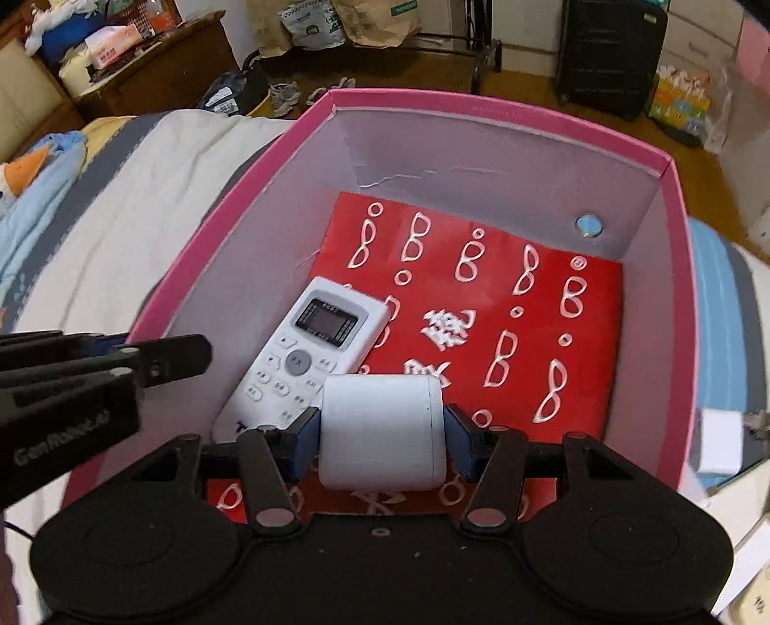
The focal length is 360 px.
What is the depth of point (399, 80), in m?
1.140
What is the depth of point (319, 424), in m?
0.135
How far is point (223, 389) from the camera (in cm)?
18.8
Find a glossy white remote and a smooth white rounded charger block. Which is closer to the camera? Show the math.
Glossy white remote: at (332, 326), depth ≈ 19.7 cm
Smooth white rounded charger block: at (380, 424), depth ≈ 13.5 cm
Depths: 13.5 < 19.7
Closer to the camera: smooth white rounded charger block
